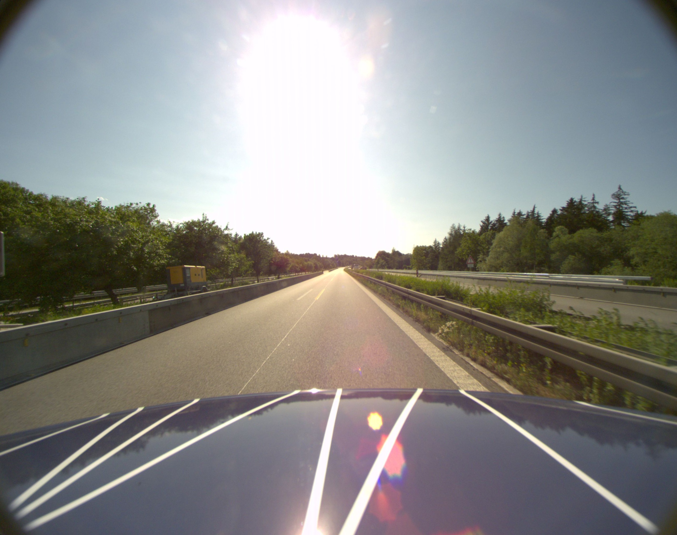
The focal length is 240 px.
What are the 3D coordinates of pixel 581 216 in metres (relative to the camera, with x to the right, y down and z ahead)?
(61.63, -13.74, 60.62)

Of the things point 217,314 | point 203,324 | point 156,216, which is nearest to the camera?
point 203,324

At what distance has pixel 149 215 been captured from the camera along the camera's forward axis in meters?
38.0

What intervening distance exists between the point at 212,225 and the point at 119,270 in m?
9.11

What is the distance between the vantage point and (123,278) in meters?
13.0

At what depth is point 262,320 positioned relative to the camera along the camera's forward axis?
7.94 m

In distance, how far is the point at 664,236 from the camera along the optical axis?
23872 millimetres

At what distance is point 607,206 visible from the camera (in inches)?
2643

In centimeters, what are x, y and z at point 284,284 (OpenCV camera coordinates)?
(-464, 119, 1977)

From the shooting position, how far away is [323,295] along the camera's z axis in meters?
14.2

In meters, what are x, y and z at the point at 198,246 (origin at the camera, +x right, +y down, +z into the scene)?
(-11.06, -1.85, 18.55)

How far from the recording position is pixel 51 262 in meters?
9.66

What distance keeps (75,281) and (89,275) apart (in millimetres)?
2150

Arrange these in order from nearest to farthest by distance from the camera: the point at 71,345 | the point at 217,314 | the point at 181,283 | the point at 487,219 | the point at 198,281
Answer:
the point at 71,345
the point at 217,314
the point at 181,283
the point at 198,281
the point at 487,219

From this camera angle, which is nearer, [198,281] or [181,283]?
[181,283]

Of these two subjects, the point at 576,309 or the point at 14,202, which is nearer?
the point at 576,309

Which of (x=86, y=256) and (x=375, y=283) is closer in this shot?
(x=86, y=256)

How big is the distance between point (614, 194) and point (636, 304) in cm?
9063

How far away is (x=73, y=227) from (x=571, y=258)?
5231 centimetres

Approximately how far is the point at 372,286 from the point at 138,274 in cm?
1385

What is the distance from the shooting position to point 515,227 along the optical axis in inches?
1844

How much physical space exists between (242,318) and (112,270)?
9.05m

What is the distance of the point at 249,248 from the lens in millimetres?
35934
